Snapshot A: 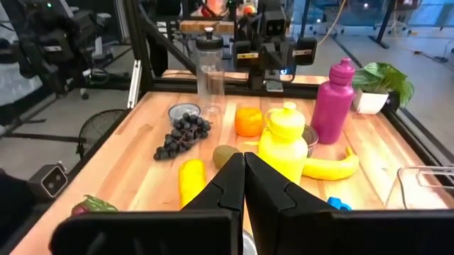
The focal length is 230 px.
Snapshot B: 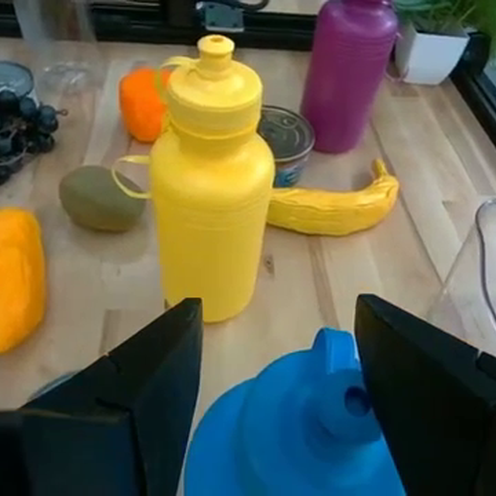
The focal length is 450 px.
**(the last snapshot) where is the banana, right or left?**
right

